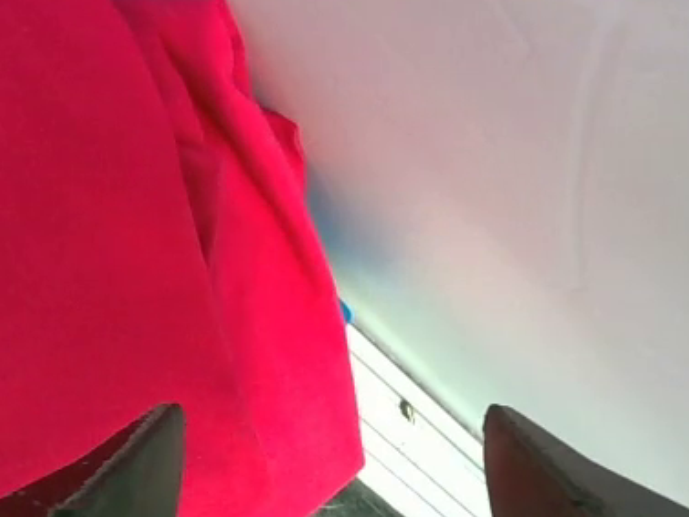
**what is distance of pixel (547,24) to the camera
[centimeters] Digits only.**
13.5

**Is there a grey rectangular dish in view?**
no

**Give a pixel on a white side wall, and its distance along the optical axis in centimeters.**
(625,158), 14.5 centimeters

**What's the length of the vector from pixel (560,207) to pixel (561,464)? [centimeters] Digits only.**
8.0

